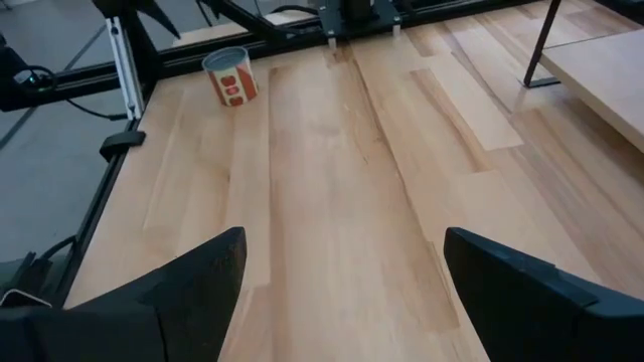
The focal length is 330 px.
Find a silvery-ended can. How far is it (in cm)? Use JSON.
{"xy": [226, 63], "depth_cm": 44.8}
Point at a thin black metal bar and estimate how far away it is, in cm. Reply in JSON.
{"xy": [548, 24], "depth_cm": 34.3}
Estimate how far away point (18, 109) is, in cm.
56.2
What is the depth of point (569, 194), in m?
0.292
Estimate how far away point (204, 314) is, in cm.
7.6
